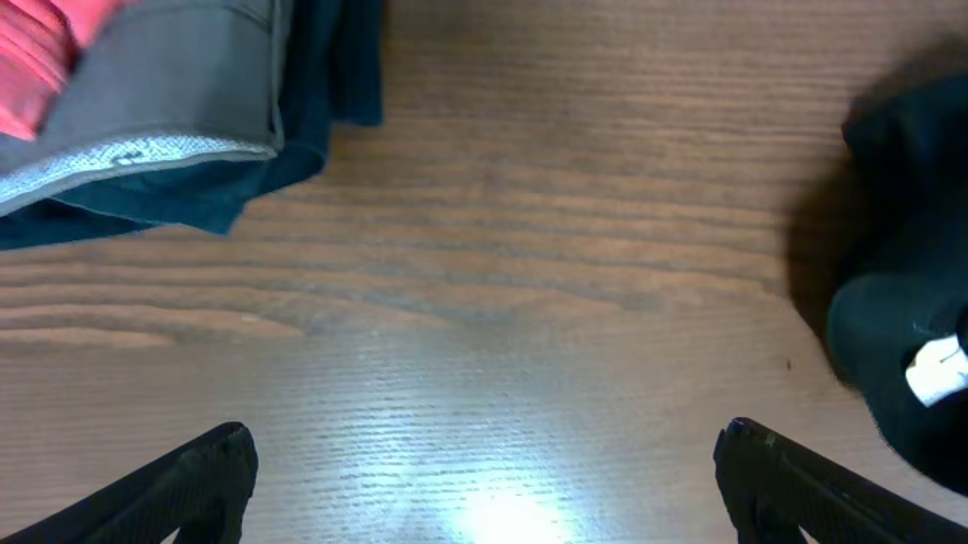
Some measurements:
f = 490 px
With respect to the gripper tips, the lateral displacement of the navy garment located at (899, 304) is 19.8cm right.
Counting only the direction the gripper points, the navy garment located at (899, 304) is ahead of the jaw tips by 13.3cm.
